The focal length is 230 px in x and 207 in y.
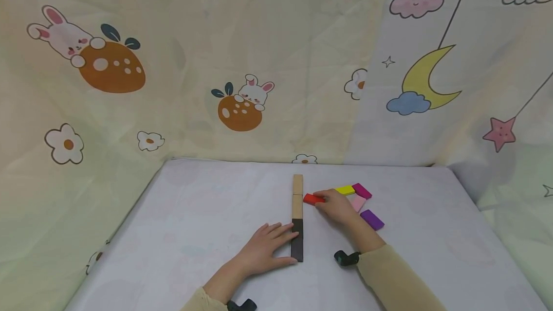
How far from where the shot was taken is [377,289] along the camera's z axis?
1.424ft

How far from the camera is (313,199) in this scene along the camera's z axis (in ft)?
2.16

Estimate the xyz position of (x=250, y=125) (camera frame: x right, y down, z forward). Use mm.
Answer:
(-79, -98, 687)

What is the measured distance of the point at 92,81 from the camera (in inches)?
20.73

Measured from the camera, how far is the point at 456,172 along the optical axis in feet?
2.38

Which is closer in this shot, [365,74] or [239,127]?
[365,74]

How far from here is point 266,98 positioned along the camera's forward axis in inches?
23.98

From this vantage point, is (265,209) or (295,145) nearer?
(265,209)

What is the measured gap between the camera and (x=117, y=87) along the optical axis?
56.5 cm

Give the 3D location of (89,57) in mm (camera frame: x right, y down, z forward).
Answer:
(-400, -233, 502)

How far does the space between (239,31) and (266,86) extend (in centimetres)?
14.1

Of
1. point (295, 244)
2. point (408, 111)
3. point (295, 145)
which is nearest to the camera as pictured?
point (295, 244)

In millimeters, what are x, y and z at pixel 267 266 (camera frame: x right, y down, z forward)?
(-20, 277, 500)

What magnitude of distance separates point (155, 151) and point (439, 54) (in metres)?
0.85

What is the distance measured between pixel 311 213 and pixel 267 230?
13.7 centimetres

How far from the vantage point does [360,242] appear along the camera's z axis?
1.614 ft

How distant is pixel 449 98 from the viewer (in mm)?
596

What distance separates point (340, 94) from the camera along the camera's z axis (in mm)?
599

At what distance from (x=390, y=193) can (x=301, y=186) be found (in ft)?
0.89

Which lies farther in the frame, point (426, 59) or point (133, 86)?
point (133, 86)

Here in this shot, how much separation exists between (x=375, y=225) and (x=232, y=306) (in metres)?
0.40

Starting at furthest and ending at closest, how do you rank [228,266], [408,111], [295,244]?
[408,111], [295,244], [228,266]

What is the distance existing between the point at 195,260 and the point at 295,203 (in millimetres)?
305
